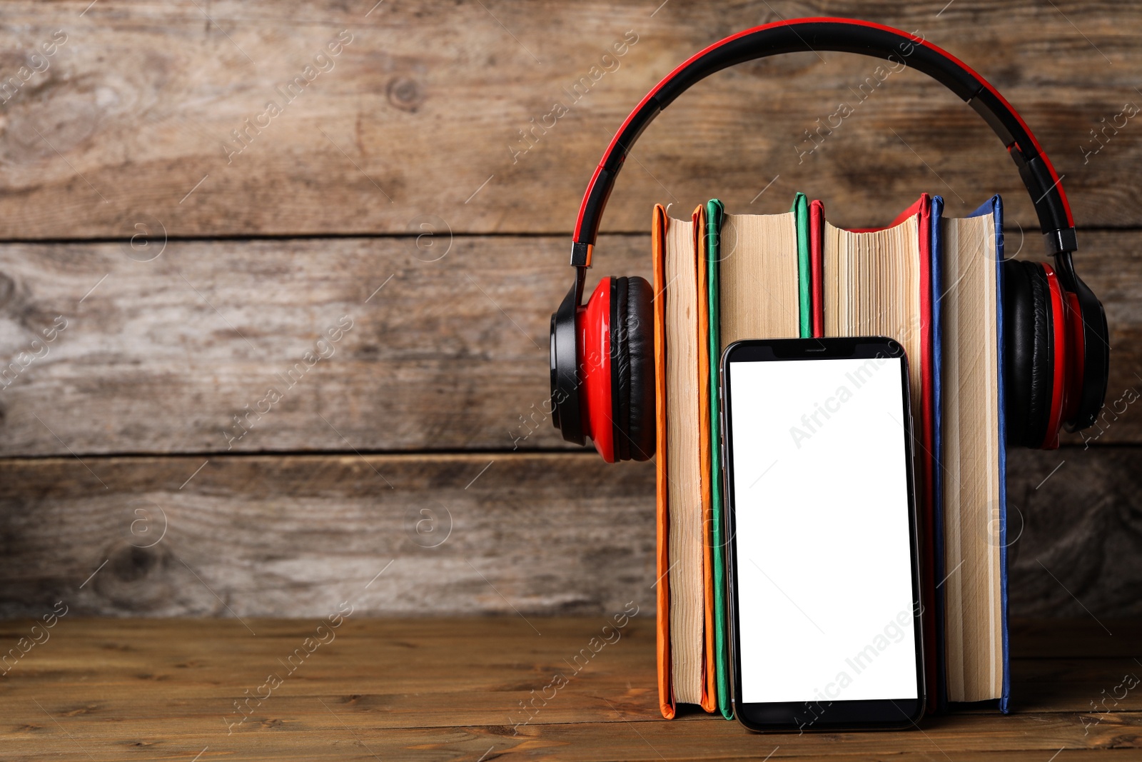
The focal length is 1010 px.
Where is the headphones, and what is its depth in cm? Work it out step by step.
Pixel: (1031, 288)
Edges: (564, 297), (1076, 247)
Apparent size = √((1076 - 564)² + (297 - 247)²) = 514 px
Actual size ≈ 19.9 cm
Depth = focal length · actual size / apparent size = 1010 · 19.9 / 514 = 39.1 cm
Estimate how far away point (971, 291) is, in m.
0.386
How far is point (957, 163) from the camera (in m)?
0.536
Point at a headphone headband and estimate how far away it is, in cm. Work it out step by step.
Pixel: (862, 46)
Edges: (639, 104), (1031, 131)
Apparent size = √((1031 - 639)² + (131 - 104)²) = 393 px
Actual size ≈ 15.3 cm
Depth = focal length · actual size / apparent size = 1010 · 15.3 / 393 = 39.3 cm
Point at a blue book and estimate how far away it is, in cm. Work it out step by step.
Pixel: (968, 460)
Edges: (968, 218), (972, 698)
Apparent size = √((972 - 968)² + (698 - 218)²) = 480 px
Actual size ≈ 18.3 cm
Depth = focal length · actual size / apparent size = 1010 · 18.3 / 480 = 38.5 cm
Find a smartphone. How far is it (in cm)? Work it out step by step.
Pixel: (822, 536)
Edges: (812, 341), (833, 728)
Apparent size = √((833 - 812)² + (728 - 341)²) = 388 px
Actual size ≈ 14.3 cm
Depth = focal length · actual size / apparent size = 1010 · 14.3 / 388 = 37.2 cm
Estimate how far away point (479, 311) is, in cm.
54.7
